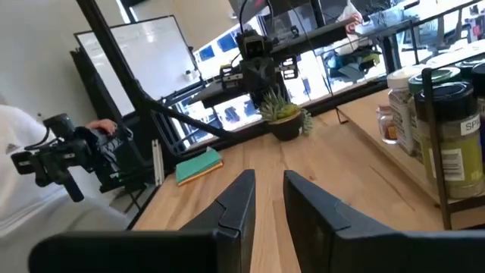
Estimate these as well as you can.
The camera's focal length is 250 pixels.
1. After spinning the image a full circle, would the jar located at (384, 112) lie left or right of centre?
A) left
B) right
B
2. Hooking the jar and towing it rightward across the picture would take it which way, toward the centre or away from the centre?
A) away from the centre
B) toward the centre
A
